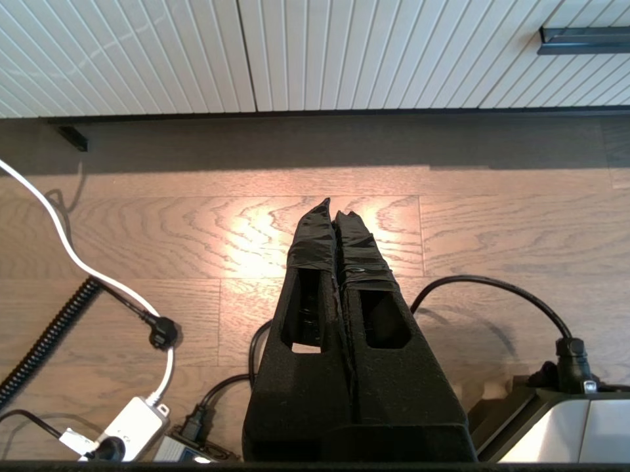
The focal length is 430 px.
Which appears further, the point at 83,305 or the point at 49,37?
the point at 83,305

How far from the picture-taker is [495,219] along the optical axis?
0.683m

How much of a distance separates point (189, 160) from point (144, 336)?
28.1 centimetres

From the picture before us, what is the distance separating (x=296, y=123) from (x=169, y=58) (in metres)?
0.277

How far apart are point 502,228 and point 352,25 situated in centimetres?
41.1

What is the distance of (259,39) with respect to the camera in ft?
1.422

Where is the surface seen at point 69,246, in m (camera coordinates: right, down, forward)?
(-0.364, 0.015, 0.611)

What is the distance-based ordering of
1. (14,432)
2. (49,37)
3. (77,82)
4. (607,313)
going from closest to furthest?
(49,37) → (77,82) → (14,432) → (607,313)

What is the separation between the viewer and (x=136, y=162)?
2.185 feet

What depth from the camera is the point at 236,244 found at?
0.648 m

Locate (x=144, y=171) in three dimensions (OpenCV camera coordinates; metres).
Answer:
(-0.272, -0.103, 0.664)

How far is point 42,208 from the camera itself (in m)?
0.636

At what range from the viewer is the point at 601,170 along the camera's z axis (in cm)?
70.9

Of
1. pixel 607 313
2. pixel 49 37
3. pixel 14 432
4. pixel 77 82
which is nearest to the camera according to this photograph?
pixel 49 37

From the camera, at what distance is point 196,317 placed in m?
0.616

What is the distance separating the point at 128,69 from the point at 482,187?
53.6 cm

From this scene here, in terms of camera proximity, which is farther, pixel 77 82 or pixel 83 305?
pixel 83 305

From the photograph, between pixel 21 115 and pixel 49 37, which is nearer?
pixel 49 37

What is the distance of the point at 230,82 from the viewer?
50.1cm

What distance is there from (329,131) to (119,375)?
0.490 m

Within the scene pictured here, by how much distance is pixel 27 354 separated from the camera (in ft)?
1.872

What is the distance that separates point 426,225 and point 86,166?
0.544 m

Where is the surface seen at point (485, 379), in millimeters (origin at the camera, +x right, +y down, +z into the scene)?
(245, 208, 625)
